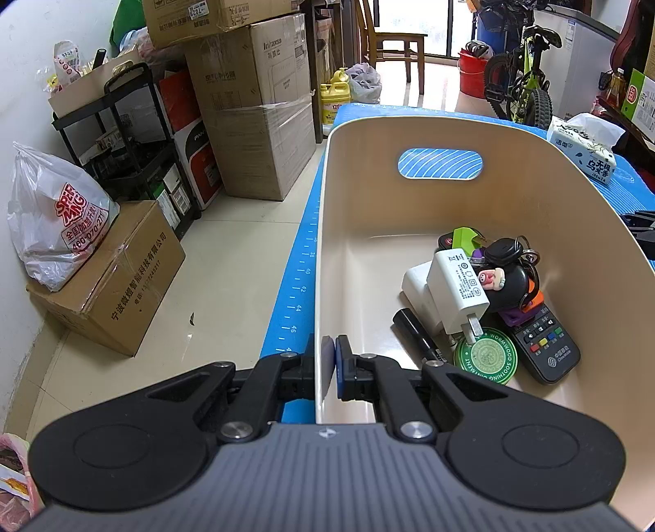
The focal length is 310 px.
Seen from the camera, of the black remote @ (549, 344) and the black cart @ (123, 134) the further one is the black cart.
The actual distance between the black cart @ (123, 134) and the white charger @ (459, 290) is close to 86.6 cm.
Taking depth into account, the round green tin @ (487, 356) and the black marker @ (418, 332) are 5.7 cm apart.
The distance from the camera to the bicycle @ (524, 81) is 75.1 cm.
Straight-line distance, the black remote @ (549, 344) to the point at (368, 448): 21.3 cm.
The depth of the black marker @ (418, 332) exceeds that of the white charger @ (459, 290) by 3.9 cm.
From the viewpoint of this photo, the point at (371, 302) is 25.5 cm away.
